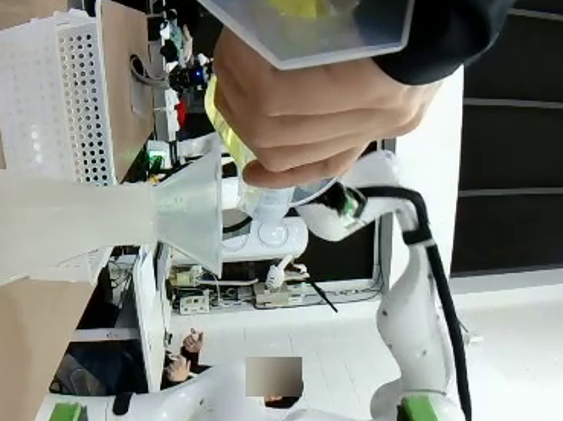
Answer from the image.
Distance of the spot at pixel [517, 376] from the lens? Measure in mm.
3928 millimetres.
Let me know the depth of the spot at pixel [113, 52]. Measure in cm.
172.9 centimetres.
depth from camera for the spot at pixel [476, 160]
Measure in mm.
4746 millimetres.
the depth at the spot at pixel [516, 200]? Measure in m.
4.960 metres.
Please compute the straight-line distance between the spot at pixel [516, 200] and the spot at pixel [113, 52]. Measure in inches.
168.8 inches.
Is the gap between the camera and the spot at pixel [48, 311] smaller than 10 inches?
No.
